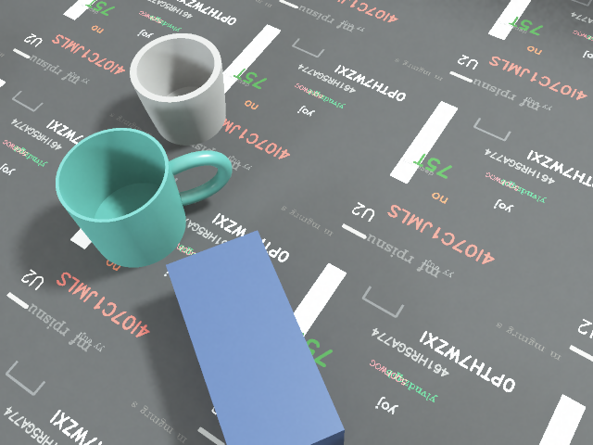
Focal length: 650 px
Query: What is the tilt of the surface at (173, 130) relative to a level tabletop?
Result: 84 deg
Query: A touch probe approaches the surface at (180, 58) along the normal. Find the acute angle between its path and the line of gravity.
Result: 85 deg
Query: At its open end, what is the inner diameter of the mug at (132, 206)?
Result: 67 millimeters
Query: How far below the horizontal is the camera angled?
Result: 60 deg
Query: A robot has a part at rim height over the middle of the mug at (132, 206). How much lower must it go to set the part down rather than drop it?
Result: 59 millimeters
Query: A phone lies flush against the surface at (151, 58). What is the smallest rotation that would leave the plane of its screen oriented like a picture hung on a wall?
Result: 3 deg
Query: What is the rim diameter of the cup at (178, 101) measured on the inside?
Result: 56 millimeters
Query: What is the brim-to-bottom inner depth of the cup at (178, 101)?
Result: 48 millimeters
